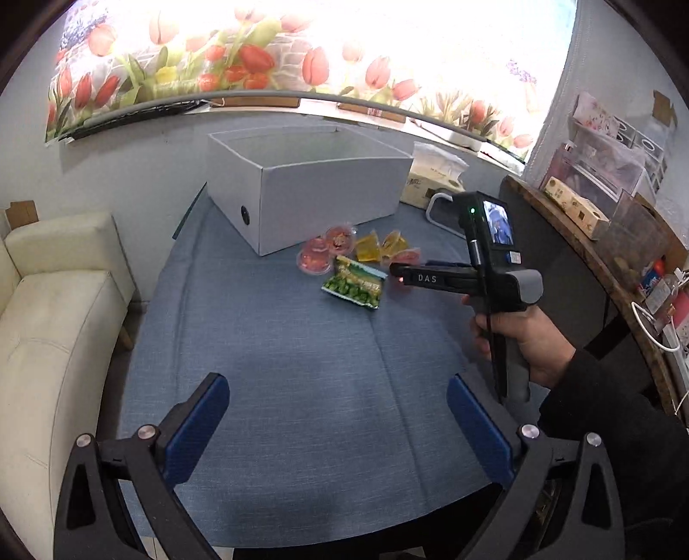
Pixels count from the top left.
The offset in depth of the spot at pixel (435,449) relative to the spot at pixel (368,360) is -2.1 in.
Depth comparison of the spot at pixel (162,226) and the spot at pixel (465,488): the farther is the spot at pixel (162,226).
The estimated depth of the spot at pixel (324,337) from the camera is 10.5 in.
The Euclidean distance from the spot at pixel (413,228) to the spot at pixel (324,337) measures 11.8 in.
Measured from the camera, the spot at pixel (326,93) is 18.3 in away.
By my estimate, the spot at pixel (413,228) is 18.3 in from the camera.
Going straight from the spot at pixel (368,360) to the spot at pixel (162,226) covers 28.5 in.
